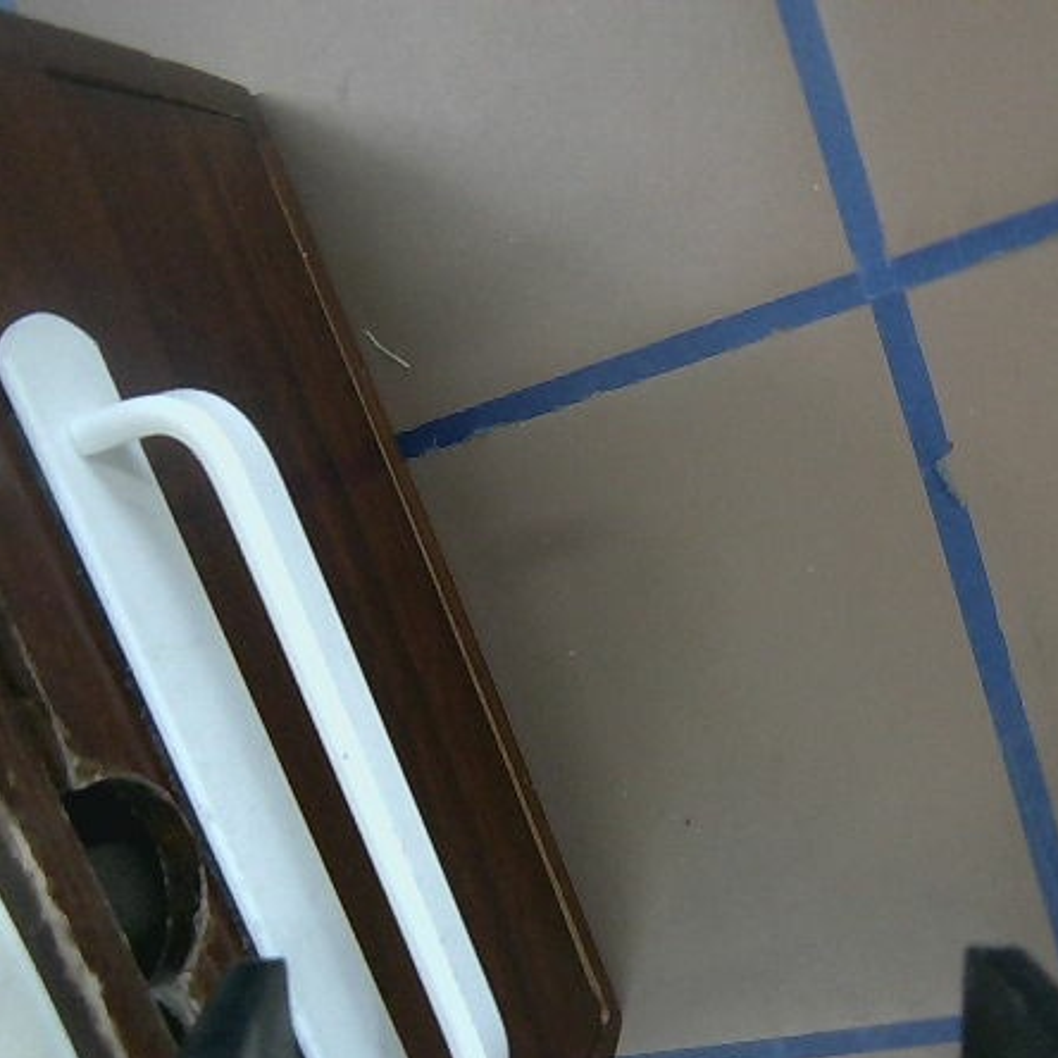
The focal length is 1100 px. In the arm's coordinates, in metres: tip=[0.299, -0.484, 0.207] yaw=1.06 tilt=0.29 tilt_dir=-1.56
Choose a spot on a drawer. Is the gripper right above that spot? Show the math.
Drawer: at (55, 260)
Spot straight below the gripper: (735, 606)
Offset right in the image ≈ -0.130 m
Offset up in the image ≈ 0.105 m
Image right, in the arm's axes = (cos(yaw), sin(yaw)) = (cos(1.06), sin(1.06)) = (0.489, 0.872)
Image up, in the arm's axes = (-sin(yaw), cos(yaw)) = (-0.872, 0.489)
Move = offset right · image right + offset up · image up = -0.130 · (0.489, 0.872) + 0.105 · (-0.872, 0.489) = (-0.155, -0.062) m
Goal = tip + move = (0.299, -0.484) + (-0.155, -0.062) = (0.144, -0.546) m
Distance to move = √((-0.155)² + (-0.062)²) = 0.167 m
Lined up (within 0.02 m)? 0.167 ≥ 0.02, so no
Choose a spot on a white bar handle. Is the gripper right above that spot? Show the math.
White bar handle: at (349, 718)
Spot straight below the gripper: (735, 606)
Offset right in the image ≈ -0.059 m
Offset up in the image ≈ 0.020 m (measured parallel to the ground, though from here the point appears below the landing spot)
Image right, in the arm's axes = (cos(yaw), sin(yaw)) = (cos(1.06), sin(1.06)) = (0.489, 0.872)
Image up, in the arm's axes = (-sin(yaw), cos(yaw)) = (-0.872, 0.489)
Move = offset right · image right + offset up · image up = -0.059 · (0.489, 0.872) + 0.020 · (-0.872, 0.489) = (-0.046, -0.042) m
Goal = tip + move = (0.299, -0.484) + (-0.046, -0.042) = (0.253, -0.526) m
Distance to move = √((-0.046)² + (-0.042)²) = 0.062 m
Lined up (within 0.02 m)? 0.062 ≥ 0.02, so no
